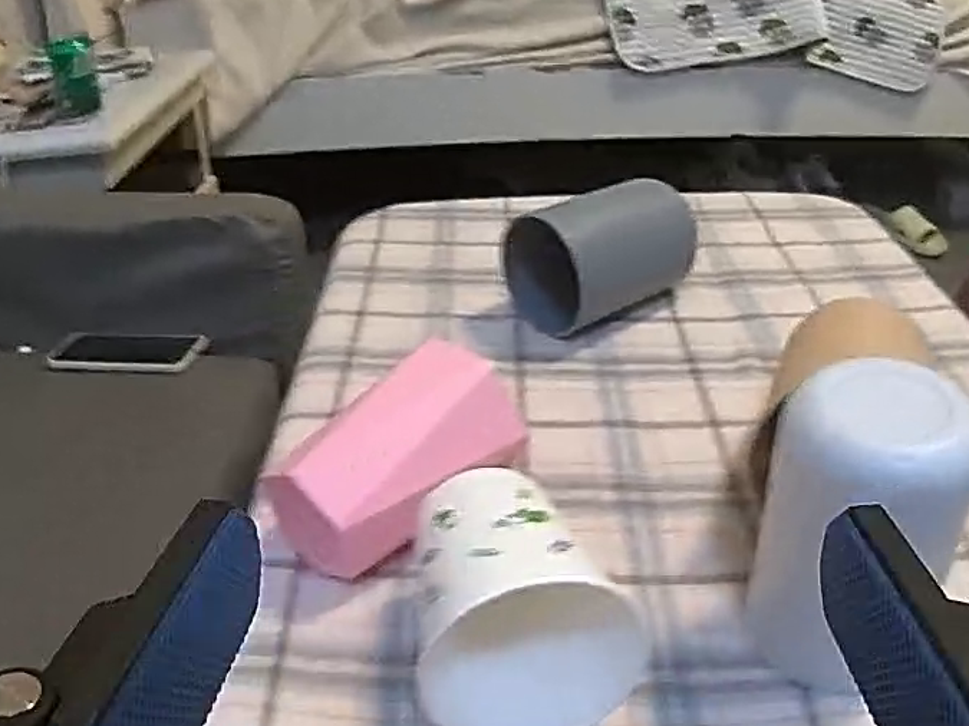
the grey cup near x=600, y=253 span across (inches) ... 2.9
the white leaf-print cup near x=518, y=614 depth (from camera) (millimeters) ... 245
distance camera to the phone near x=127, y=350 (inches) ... 33.4
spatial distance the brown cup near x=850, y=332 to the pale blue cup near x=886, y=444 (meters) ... 0.118
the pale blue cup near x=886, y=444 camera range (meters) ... 0.242
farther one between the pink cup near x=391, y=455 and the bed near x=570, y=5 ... bed
